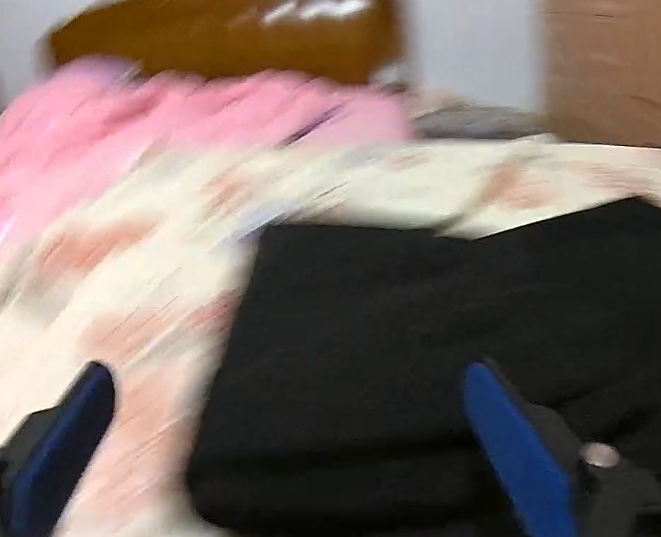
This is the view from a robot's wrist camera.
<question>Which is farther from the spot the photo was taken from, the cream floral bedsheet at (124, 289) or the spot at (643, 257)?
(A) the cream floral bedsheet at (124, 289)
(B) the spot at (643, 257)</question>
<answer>A</answer>
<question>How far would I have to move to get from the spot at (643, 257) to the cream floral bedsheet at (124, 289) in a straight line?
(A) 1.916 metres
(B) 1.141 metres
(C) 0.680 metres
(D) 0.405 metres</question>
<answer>D</answer>
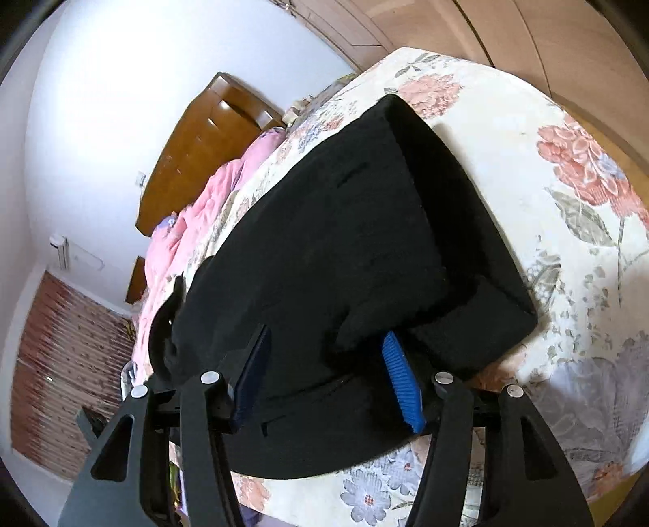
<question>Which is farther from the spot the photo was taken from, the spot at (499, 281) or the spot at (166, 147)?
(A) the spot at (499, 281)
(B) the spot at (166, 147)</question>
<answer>B</answer>
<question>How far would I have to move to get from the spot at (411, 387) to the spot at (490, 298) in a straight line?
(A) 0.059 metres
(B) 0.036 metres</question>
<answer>A</answer>
